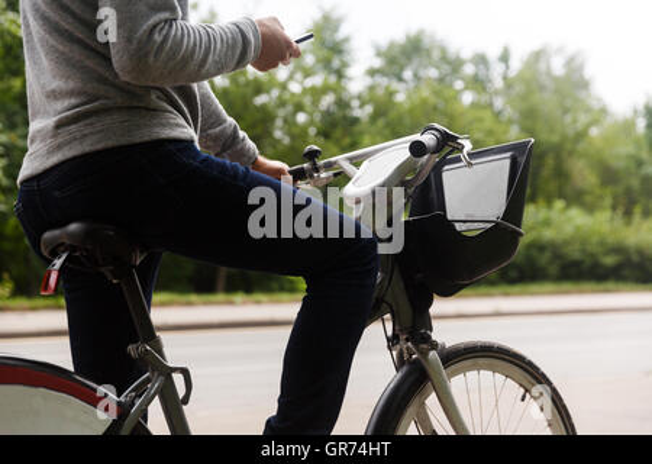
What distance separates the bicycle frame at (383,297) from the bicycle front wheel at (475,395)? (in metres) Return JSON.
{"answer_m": 0.56}

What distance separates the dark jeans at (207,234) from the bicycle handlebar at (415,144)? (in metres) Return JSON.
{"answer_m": 0.57}

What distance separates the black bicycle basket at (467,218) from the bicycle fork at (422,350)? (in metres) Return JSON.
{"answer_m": 0.36}

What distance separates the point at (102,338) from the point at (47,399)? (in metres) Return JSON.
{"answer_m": 0.36}

